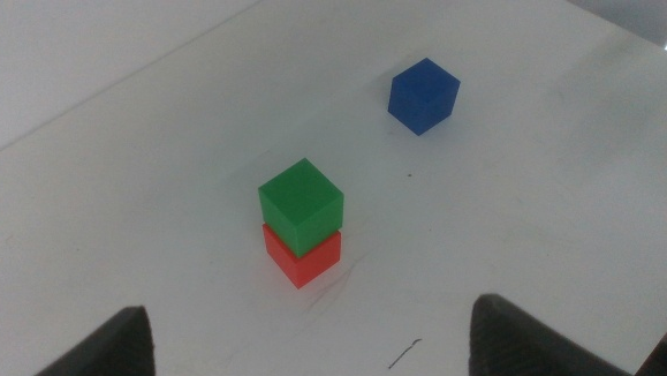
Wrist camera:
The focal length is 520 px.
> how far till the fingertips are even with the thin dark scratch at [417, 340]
roughly 27.5 cm
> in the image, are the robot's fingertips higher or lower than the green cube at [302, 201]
lower
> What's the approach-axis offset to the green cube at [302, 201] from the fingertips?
roughly 27.6 cm
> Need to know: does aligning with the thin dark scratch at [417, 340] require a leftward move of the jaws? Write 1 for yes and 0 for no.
0
